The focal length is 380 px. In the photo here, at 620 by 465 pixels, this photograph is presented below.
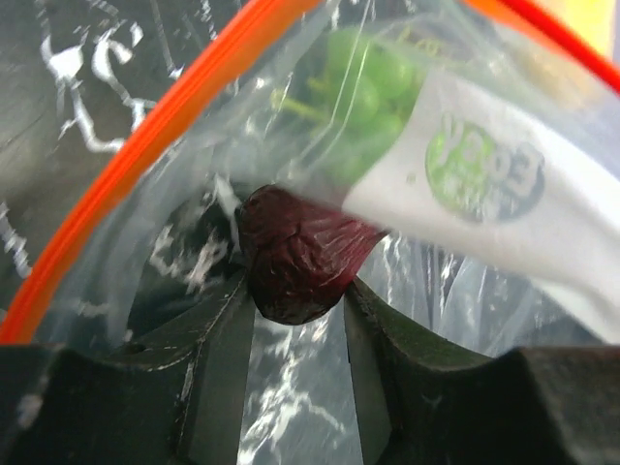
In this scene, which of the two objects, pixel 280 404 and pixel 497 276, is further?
pixel 497 276

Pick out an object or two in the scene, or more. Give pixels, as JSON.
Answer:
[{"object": "white printed label", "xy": [504, 203]}]

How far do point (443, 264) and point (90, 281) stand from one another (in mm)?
228

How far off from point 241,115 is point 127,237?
64 mm

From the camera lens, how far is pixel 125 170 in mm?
119

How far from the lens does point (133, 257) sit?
0.122 m

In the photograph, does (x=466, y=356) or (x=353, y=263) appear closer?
(x=466, y=356)

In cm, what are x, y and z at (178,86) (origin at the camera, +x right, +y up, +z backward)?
(-4.3, 5.1, -13.1)

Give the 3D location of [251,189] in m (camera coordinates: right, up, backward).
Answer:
(-0.021, 0.018, -0.153)

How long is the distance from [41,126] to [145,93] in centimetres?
3.3

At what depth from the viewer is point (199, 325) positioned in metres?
0.091

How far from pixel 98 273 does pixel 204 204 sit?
0.140 ft

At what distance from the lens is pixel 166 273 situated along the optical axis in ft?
0.426

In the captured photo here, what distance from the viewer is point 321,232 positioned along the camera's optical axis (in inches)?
4.91

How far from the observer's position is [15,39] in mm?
99

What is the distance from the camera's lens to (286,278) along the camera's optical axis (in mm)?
122

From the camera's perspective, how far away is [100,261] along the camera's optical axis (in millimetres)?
115

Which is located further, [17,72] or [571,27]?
[571,27]
